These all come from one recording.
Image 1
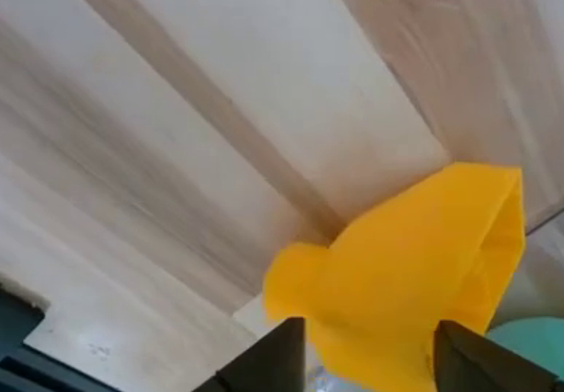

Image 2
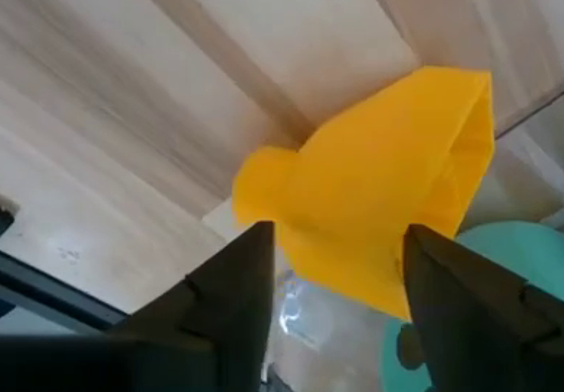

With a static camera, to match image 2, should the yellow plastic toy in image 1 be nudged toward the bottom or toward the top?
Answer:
toward the top
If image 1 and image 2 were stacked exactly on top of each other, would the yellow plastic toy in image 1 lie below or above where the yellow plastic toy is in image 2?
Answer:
below
